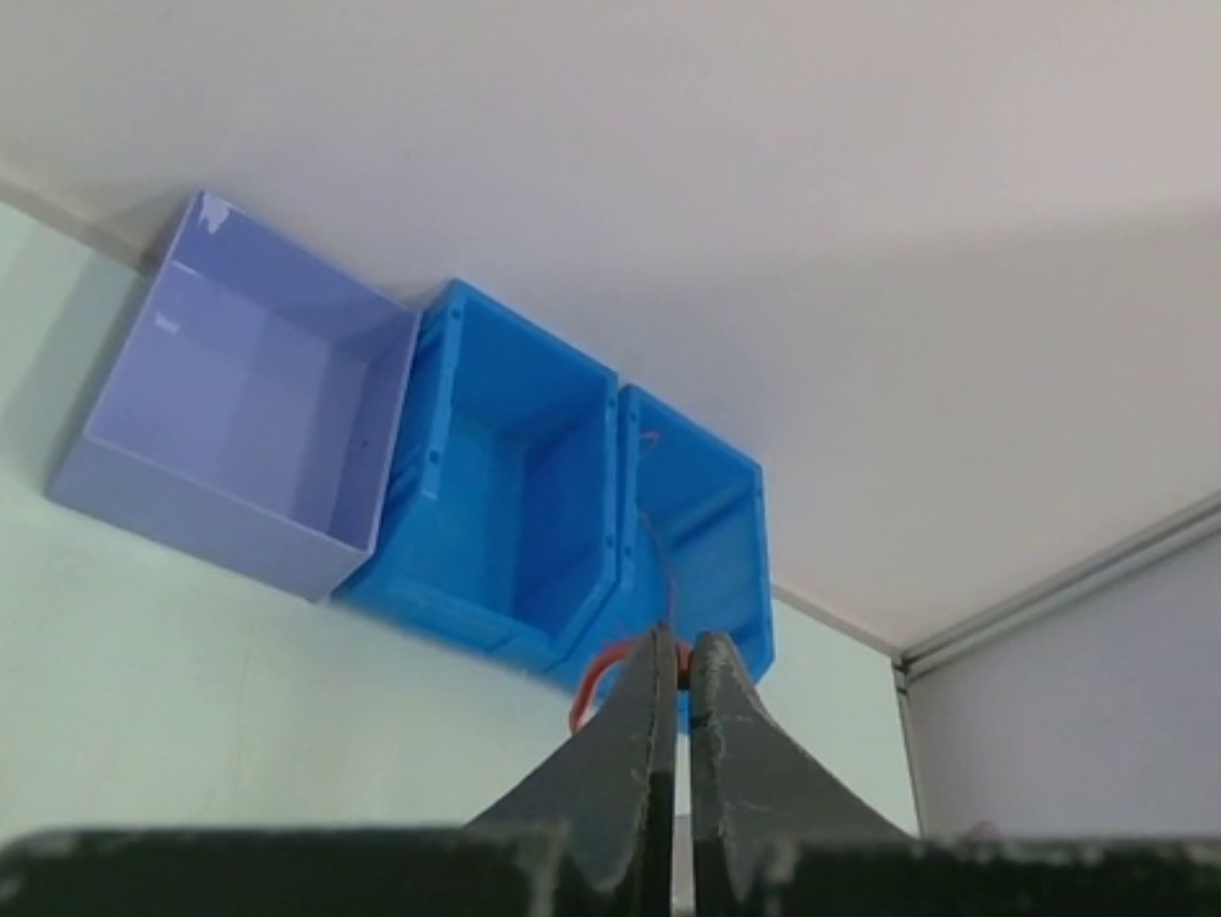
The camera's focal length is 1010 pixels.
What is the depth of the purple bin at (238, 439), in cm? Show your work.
Physical span: about 18.5 cm
Edge pixels: (126, 343), (386, 474)
Apparent span = sqrt((386 - 126)^2 + (474 - 343)^2) = 291 px
Distance from the camera = focal length * physical span / apparent span = 1010 * 18.5 / 291 = 64.2 cm
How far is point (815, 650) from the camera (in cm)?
104.1
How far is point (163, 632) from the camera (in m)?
0.574
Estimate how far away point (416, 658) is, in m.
0.687
